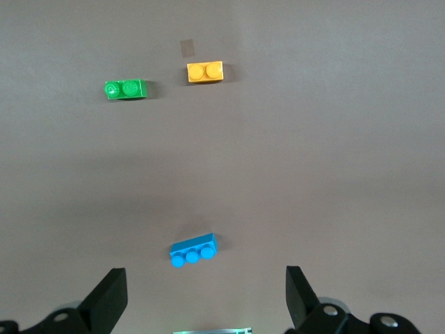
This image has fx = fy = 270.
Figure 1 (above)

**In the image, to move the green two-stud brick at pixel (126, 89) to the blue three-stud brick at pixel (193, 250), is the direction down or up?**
down

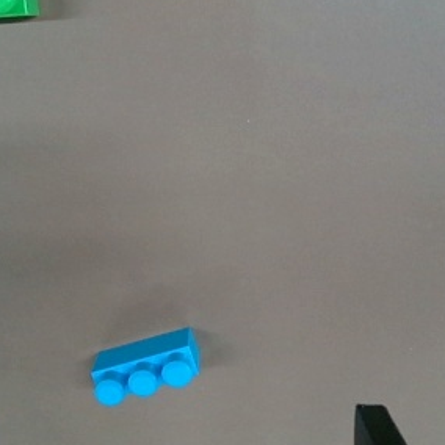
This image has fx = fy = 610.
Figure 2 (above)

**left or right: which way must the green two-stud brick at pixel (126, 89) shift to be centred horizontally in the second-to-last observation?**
right

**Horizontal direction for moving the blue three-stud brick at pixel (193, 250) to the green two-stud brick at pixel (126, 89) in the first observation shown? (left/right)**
left

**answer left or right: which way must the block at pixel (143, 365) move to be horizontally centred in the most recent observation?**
right

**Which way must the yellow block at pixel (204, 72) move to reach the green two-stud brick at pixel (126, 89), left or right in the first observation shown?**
left

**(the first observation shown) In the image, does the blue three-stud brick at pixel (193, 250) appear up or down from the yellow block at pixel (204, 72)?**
down

